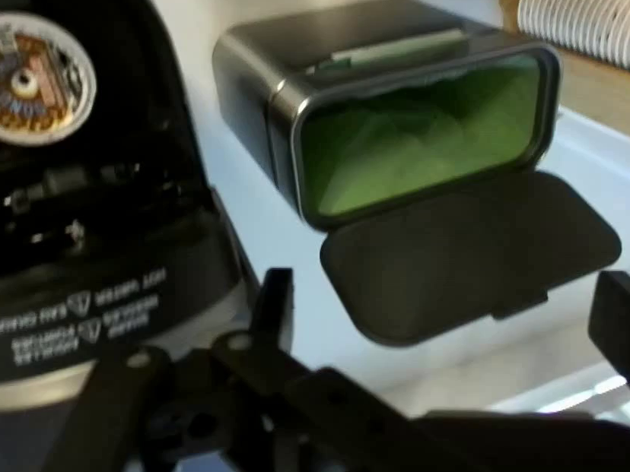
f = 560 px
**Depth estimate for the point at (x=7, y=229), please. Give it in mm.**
about 220 mm

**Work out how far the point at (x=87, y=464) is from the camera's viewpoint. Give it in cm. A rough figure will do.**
about 8 cm

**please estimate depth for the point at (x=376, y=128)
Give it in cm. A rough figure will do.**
about 52 cm

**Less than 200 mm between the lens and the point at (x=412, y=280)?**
no

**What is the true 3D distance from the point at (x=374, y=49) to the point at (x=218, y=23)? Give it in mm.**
about 177 mm

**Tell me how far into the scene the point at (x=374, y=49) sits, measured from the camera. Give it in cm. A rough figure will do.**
about 43 cm

